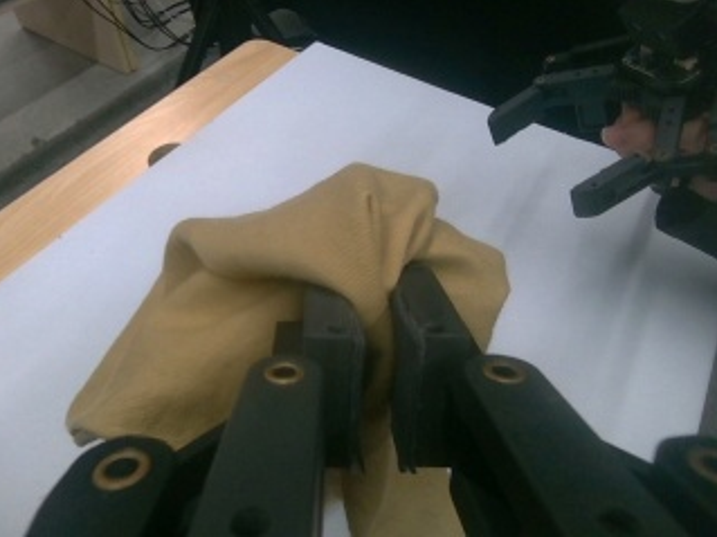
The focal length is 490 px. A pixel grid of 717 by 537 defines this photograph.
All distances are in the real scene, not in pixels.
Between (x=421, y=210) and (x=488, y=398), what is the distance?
0.171ft

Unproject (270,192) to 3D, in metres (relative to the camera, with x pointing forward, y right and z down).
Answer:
(0.460, -0.084, -0.073)

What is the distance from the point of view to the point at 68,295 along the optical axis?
374 mm

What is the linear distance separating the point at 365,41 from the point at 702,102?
4.524 feet

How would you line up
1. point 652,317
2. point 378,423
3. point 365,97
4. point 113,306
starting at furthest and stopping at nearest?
1. point 365,97
2. point 652,317
3. point 113,306
4. point 378,423

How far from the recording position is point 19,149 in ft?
4.436

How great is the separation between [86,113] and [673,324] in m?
1.631

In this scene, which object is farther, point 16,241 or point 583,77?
point 16,241

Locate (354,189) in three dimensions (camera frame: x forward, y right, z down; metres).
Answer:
(0.102, -0.001, -0.016)

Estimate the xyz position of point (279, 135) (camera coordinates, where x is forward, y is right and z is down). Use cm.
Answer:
(51.0, -8.4, -14.0)

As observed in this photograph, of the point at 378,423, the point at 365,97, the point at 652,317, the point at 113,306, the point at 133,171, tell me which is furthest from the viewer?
the point at 365,97

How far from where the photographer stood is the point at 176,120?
0.544 metres

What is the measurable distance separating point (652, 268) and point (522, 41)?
96.4cm

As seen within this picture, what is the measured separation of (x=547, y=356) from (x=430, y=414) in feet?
1.069

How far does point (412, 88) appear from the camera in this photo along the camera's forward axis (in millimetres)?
574

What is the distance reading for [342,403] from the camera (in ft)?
0.264

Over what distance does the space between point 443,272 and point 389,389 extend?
33mm

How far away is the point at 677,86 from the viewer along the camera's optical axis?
0.291 metres

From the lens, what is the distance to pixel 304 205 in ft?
0.348

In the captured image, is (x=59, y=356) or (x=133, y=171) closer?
(x=59, y=356)

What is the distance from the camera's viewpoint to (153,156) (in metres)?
0.505

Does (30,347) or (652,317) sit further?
(652,317)

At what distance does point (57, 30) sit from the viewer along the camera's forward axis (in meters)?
1.640
